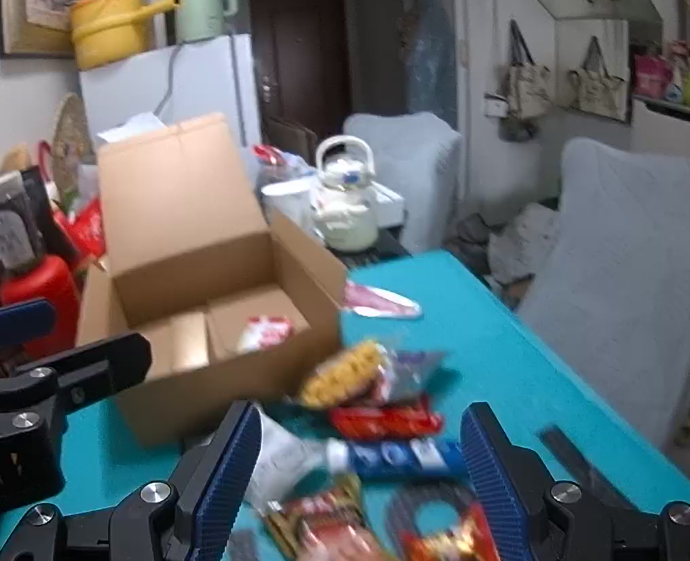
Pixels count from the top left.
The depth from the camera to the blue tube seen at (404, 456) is 310 mm.
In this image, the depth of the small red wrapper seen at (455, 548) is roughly 226 mm.
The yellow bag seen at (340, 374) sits 346 mm from the camera.
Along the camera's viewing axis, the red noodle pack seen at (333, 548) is 236 mm out.
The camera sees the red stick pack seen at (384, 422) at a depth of 333 mm.
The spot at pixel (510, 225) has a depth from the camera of 1836 mm.
